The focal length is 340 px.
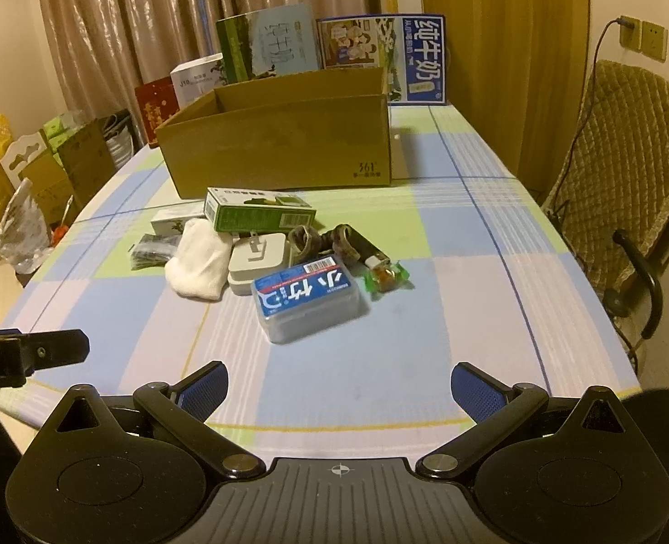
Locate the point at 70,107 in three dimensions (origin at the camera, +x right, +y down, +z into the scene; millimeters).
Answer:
(-1591, -1009, 1412)

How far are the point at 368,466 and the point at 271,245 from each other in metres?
0.297

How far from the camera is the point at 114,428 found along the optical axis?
0.058 meters

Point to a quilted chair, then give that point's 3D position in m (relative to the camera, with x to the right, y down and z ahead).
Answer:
[622, 173], at (0.673, -0.239, 0.559)

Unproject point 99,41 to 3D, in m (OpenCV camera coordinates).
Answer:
(-1.269, -1.256, 1.185)

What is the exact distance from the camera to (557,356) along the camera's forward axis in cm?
23.1

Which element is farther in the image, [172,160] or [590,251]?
[590,251]

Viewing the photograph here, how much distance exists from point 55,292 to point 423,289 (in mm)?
503

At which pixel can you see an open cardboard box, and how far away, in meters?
(286, 145), 0.427 meters

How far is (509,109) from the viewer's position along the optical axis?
2.576ft

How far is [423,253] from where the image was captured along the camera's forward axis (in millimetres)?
346

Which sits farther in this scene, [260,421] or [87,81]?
[87,81]

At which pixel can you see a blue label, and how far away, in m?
[306, 299], 0.273 m

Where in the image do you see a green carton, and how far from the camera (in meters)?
(262, 213), 0.349 meters

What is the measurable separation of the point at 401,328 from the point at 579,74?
0.993 m

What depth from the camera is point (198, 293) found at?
327 millimetres

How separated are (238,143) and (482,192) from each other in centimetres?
33.7

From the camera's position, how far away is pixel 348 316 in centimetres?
29.4

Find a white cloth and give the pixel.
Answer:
(201,261)

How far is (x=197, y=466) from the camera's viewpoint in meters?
0.052

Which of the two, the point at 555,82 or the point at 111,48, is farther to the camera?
the point at 111,48

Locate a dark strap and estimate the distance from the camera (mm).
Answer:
(336,240), 314 mm

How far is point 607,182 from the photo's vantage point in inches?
24.46
